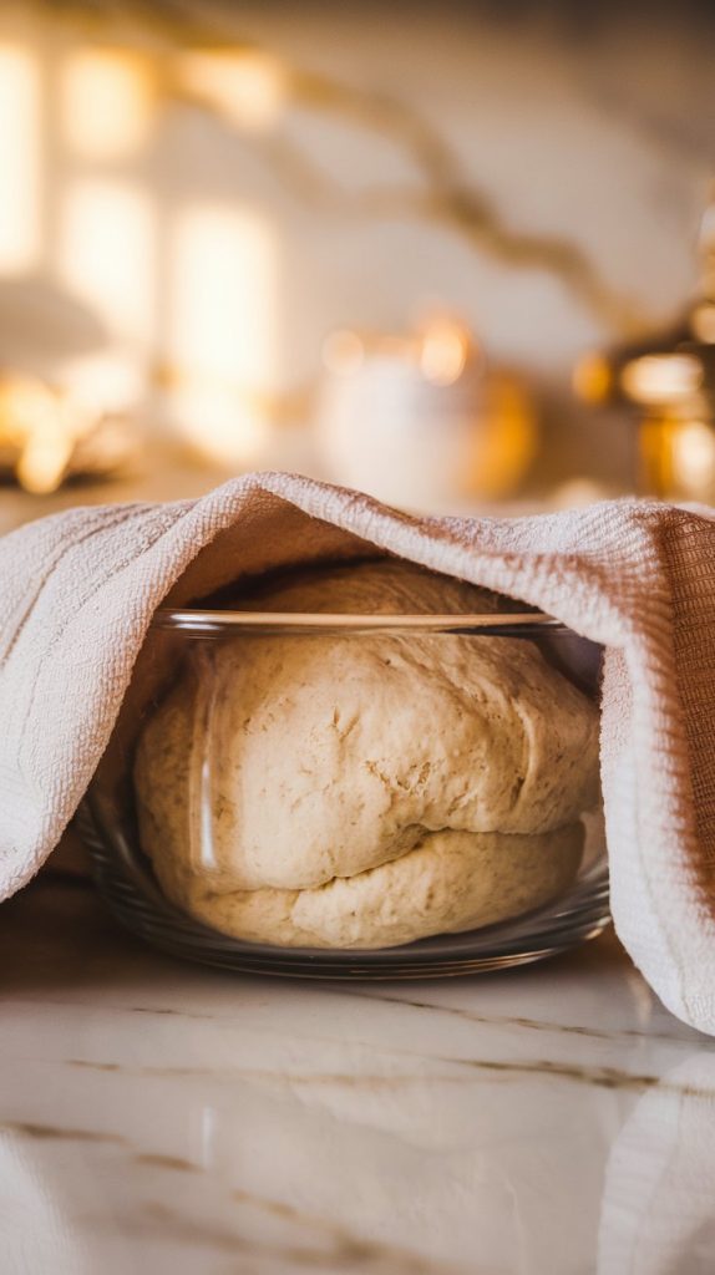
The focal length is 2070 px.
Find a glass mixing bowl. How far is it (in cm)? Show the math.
Location: (265, 788)
Edge pixels: (90, 788), (598, 799)
Size in pixels = sqrt((598 - 90)^2 + (799 - 788)^2) = 508 px
Actual size ≈ 20.0 cm
Depth = focal length * actual size / size in pixels = 2070 * 20.0 / 508 = 81.5 cm
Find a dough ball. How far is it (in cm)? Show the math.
Location: (361, 767)
Edge pixels: (140, 802), (594, 730)
Size in pixels = sqrt((594 - 140)^2 + (802 - 730)^2) = 460 px
Actual size ≈ 18.0 cm
Depth = focal length * actual size / size in pixels = 2070 * 18.0 / 460 = 81.0 cm
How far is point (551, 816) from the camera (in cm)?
82.3
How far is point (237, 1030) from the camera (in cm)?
76.6
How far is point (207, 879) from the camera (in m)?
0.814
